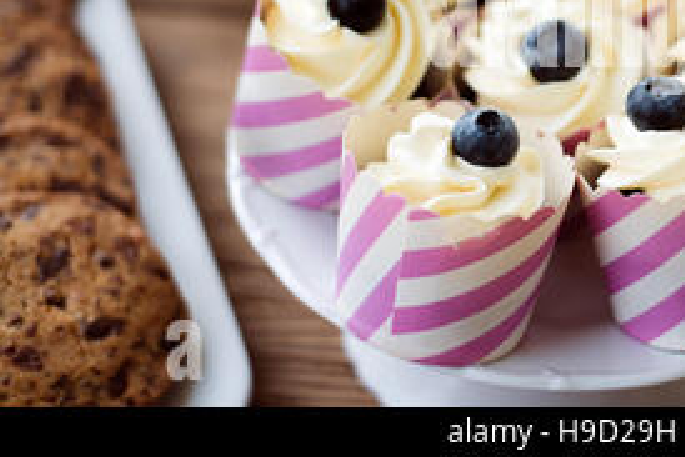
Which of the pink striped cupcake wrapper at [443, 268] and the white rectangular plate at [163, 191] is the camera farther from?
The white rectangular plate, by depth.
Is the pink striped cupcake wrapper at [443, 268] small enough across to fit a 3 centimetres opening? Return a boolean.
false
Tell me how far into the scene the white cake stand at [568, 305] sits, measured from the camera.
Depth: 61.9 centimetres.
